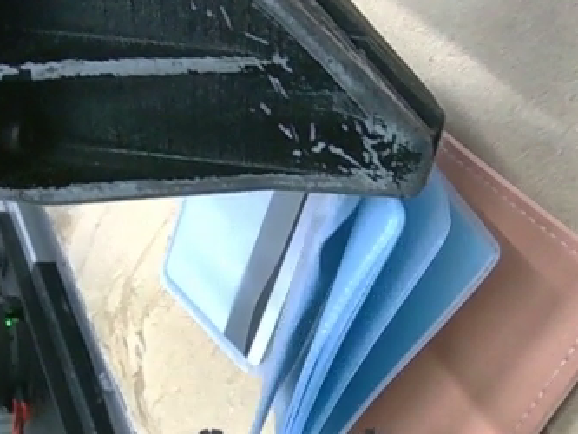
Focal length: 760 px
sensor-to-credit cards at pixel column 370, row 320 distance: 156 millimeters.
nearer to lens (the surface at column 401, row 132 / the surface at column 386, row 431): The surface at column 401, row 132.
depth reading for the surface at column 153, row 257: 326 millimeters.
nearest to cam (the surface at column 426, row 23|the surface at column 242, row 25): The surface at column 242, row 25.
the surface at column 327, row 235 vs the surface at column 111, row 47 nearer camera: The surface at column 111, row 47.
